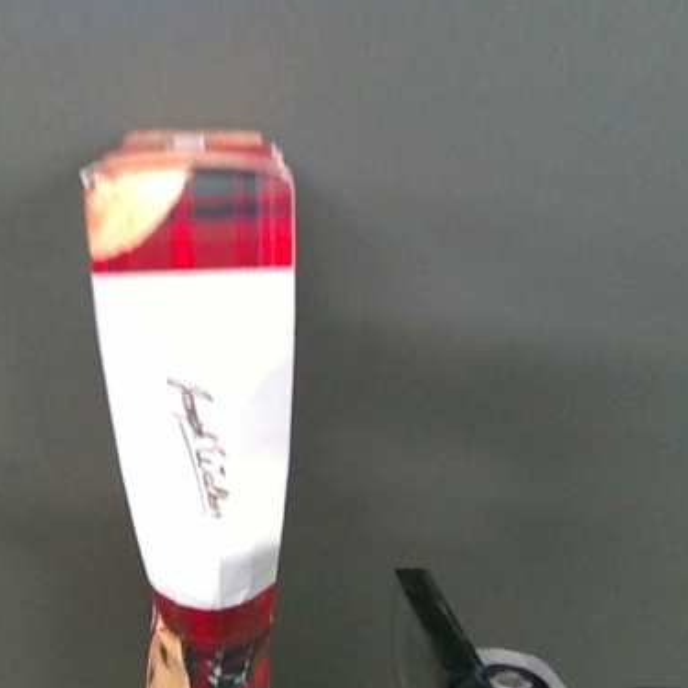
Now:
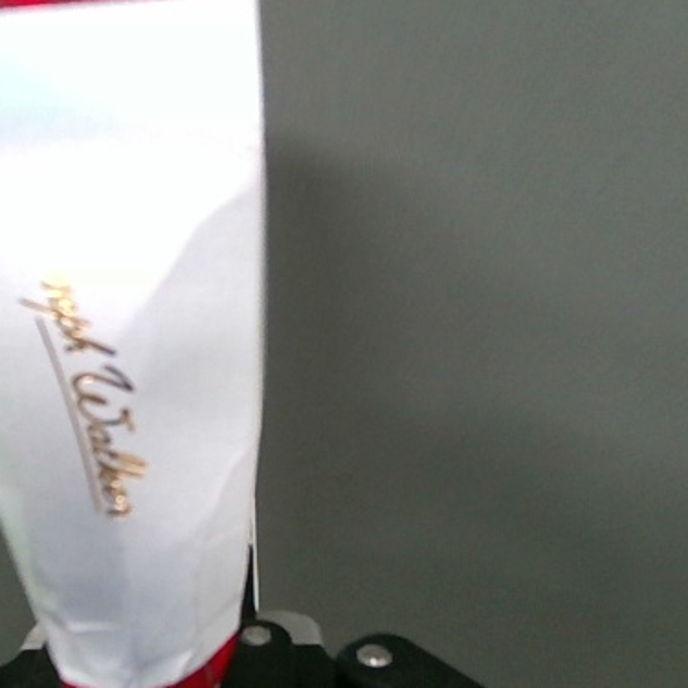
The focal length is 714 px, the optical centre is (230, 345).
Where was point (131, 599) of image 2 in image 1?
moved
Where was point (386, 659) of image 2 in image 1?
on the gripper
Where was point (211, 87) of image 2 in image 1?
moved
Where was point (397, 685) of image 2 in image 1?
on the gripper
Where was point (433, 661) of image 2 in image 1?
on the gripper
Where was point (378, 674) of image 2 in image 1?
on the gripper
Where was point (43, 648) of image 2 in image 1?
on the gripper
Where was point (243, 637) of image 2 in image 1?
on the gripper
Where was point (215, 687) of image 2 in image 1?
on the gripper
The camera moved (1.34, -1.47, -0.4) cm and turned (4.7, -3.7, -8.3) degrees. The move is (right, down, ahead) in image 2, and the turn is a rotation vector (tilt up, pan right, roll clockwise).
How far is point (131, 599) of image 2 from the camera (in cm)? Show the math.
Same point in image 1: it moved, so can't triangulate
Estimated depth ≈ 7.8 cm
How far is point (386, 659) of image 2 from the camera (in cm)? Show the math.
Same point in image 1: it moves with the camera, so can't triangulate
Estimated depth ≈ 10.7 cm
